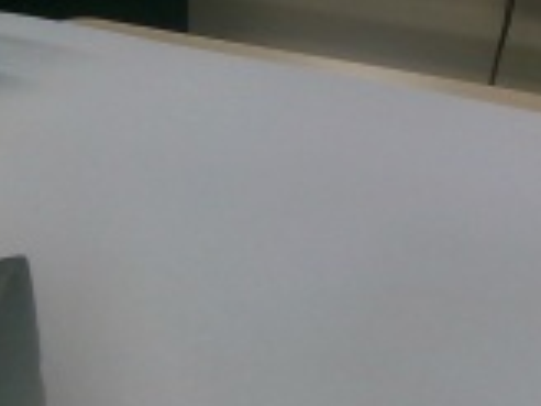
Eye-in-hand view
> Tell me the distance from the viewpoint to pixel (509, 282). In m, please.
~0.274 metres
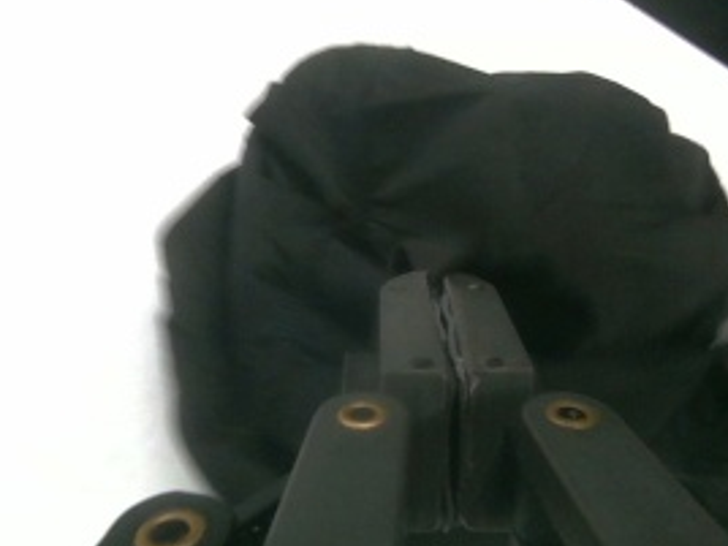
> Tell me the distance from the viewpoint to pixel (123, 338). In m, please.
~0.175 metres
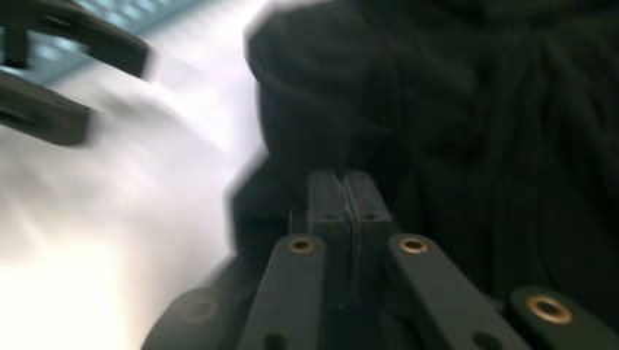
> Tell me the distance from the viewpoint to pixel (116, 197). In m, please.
~0.188 metres
